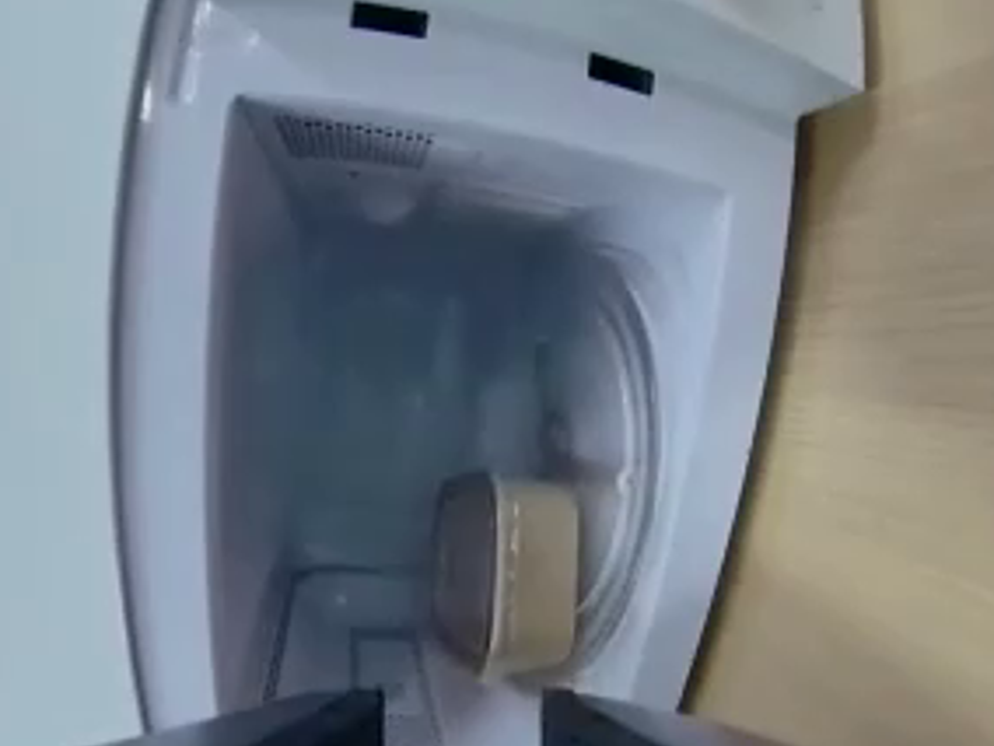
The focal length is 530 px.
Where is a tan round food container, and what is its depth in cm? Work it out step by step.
Location: (512, 579)
Edge pixels: (497, 677), (516, 482)
Span in pixels = sqrt((516 - 497)**2 + (677 - 482)**2) = 196 px
Actual span ~ 10.3 cm
Depth = focal length * actual span / span in pixels = 530 * 10.3 / 196 = 27.9 cm
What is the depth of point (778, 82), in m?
0.15
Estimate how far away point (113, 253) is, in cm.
13.7
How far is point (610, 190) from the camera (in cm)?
19.9
